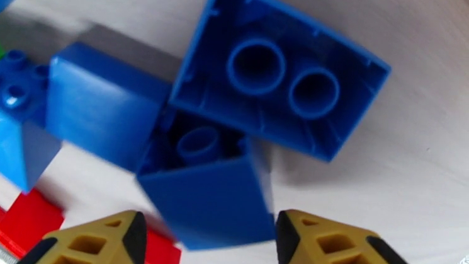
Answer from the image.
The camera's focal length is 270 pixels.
How close are the fingertips to the small blue brick @ column 8, row 91, distance-wise (millimetres)? No need to be exact. Answer in JSON.
Answer:
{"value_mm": 87}
